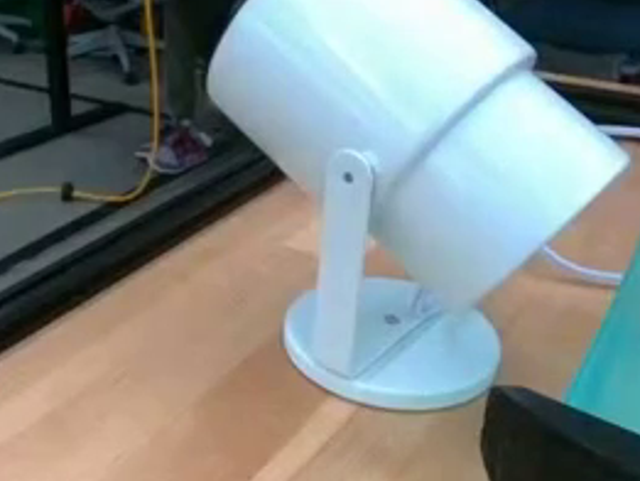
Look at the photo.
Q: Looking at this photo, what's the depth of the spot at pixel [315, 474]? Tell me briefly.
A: Approximately 33.8 cm.
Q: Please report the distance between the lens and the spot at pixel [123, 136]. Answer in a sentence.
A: Its depth is about 261.5 cm.
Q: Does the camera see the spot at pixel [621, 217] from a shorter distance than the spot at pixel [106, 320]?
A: nope
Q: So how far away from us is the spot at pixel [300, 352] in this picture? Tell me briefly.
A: 40.0 cm or so.
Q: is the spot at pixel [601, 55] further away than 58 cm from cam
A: yep
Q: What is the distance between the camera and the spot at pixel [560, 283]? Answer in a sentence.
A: Its depth is about 51.1 cm.
